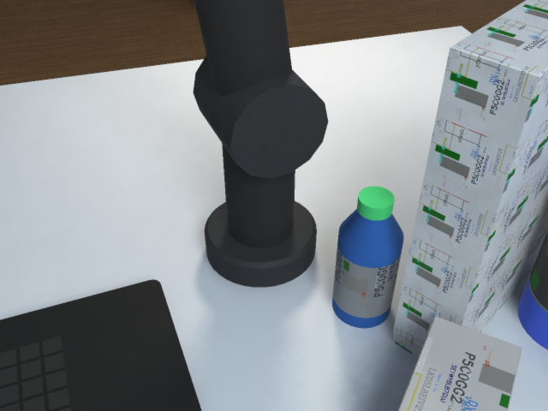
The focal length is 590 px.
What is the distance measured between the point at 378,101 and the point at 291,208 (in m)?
0.367

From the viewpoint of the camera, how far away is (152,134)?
814 mm

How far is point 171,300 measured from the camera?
582mm

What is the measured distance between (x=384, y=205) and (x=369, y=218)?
1.7cm

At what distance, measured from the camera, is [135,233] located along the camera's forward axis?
65.8 centimetres

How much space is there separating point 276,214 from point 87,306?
7.82 inches

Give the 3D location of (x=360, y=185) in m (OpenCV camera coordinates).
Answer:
(0.107, -0.025, 0.725)

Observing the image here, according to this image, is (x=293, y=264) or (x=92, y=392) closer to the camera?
(x=92, y=392)

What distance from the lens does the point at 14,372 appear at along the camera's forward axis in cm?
50.5

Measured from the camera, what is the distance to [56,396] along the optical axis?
487mm

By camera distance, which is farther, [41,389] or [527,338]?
[527,338]

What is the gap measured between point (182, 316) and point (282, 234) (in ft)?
0.411

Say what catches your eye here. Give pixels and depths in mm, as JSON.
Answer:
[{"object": "bottle", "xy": [367, 260], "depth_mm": 499}, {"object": "box", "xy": [503, 156], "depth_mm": 371}]

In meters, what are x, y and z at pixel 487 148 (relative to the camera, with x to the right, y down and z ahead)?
(0.137, -0.036, 0.376)

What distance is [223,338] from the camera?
547mm

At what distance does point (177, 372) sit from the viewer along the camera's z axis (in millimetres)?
505

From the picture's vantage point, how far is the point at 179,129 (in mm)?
823

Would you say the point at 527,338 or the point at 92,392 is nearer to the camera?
the point at 92,392
